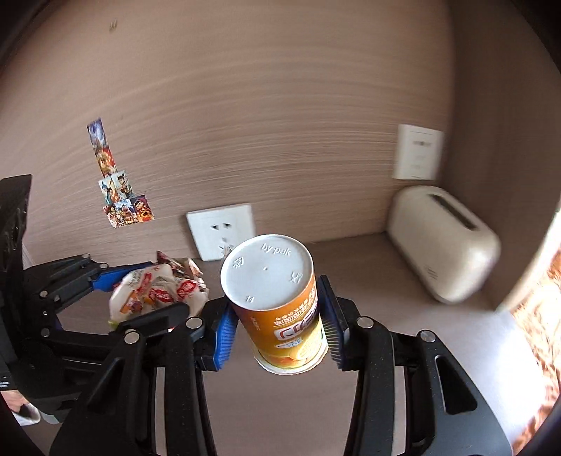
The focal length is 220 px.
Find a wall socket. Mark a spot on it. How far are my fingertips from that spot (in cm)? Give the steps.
Where the fingertips would meet: pixel (281, 290), depth ≈ 12.9 cm
Wall socket: pixel (217, 228), depth ≈ 29.0 cm
Ahead = object depth - fingertip depth = 29.0 - 12.9 = 16.1 cm
Right of the fingertips ≈ -8.7 cm
Down from the fingertips ≈ -3.9 cm
Distance = √(ahead² + right² + down²) = √(16.1² + (-8.7)² + (-3.9)²) = 18.7 cm
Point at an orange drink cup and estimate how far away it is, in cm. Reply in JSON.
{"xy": [267, 279], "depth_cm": 8.5}
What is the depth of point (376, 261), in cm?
29.0
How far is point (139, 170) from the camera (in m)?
0.230
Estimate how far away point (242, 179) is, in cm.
26.3
